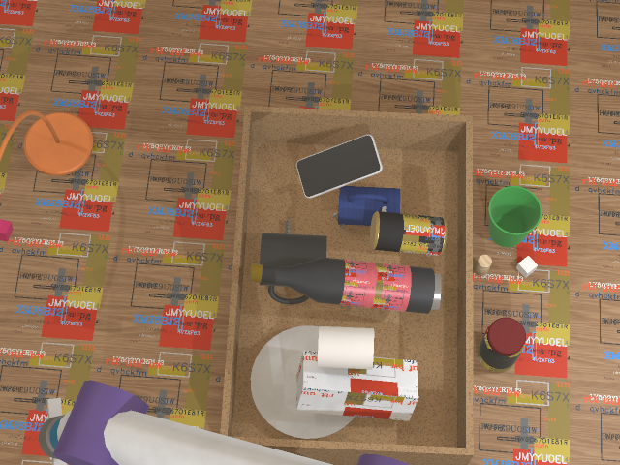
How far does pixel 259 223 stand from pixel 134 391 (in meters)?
0.373

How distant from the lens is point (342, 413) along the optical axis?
206.1cm

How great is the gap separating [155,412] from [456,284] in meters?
0.567

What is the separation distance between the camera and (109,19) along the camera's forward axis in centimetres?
239.8

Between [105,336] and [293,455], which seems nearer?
[293,455]

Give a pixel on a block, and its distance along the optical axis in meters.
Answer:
(526, 266), 2.190 meters

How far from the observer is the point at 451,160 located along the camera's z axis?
229.0cm

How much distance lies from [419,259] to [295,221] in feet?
0.759

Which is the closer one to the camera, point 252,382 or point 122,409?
point 122,409

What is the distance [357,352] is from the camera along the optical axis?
1.981 m

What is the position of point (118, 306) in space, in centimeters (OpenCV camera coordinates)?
(-33.3, 12.9, 217.9)

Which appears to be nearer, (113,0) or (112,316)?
(112,316)

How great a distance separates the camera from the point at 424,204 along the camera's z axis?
7.402ft

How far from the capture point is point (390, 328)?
2.167 meters

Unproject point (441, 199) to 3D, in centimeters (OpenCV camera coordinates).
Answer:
(23.7, -6.0, 226.1)

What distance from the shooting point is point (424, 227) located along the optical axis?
2112 millimetres

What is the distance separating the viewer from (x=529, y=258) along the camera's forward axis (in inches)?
86.48

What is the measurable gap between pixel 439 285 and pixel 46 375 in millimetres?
688

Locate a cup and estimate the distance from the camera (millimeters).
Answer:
(512, 215), 2246 millimeters
